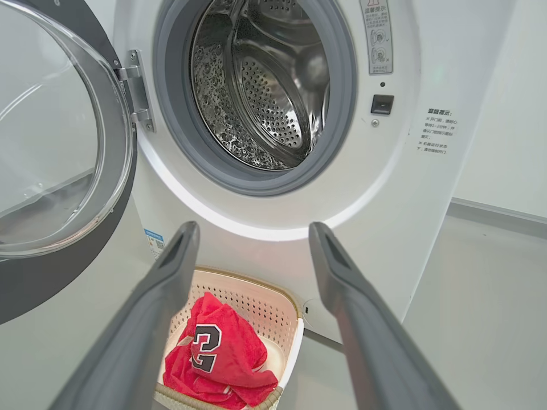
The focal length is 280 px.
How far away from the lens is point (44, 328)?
540mm

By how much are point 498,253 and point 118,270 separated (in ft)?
3.466

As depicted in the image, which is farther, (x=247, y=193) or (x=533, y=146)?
(x=533, y=146)

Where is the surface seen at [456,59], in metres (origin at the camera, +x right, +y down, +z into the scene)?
(0.162, -0.130, 0.272)

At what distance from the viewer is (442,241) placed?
2.819 ft

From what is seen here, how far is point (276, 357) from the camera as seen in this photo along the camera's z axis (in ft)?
1.625

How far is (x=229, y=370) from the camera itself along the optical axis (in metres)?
0.399

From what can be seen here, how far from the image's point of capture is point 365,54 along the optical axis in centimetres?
31.6

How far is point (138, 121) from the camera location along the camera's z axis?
47.7cm

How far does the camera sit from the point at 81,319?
1.867 ft

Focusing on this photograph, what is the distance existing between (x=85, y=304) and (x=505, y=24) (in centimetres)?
83.1

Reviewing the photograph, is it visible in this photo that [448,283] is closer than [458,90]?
No

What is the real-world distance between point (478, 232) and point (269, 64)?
0.796m

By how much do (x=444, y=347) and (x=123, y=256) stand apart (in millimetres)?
809

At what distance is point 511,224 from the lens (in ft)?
3.078

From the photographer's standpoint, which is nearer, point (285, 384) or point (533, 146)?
point (285, 384)

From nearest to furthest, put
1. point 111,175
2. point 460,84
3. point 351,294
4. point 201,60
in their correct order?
1. point 351,294
2. point 460,84
3. point 111,175
4. point 201,60

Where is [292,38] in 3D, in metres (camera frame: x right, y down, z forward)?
(0.039, -0.385, 0.677)

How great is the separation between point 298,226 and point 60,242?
36.4 cm

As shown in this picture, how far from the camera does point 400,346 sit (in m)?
0.063

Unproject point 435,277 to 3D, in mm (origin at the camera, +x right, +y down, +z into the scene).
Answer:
(405, 182, 737)

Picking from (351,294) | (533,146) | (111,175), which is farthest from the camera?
(533,146)

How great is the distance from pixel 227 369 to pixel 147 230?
1.202 feet
